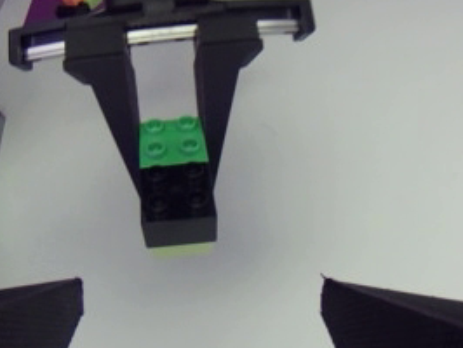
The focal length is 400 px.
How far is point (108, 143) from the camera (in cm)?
41.1
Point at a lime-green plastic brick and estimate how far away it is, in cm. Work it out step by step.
Pixel: (171, 138)
Edge pixels: (139, 144), (204, 138)
Size in pixels = sqrt((204 - 139)^2 + (144 - 138)^2) = 65 px
Physical size ≈ 3.0 cm
Depth = focal length * physical size / size in pixels = 400 * 3.0 / 65 = 18.5 cm
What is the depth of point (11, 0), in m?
0.800
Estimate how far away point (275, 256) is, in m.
0.297
